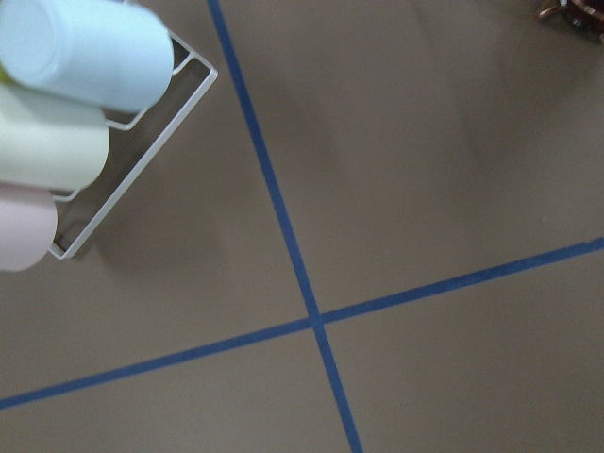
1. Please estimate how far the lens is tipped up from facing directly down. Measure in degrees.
7°.
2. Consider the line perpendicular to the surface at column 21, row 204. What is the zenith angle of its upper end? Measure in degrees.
69°.
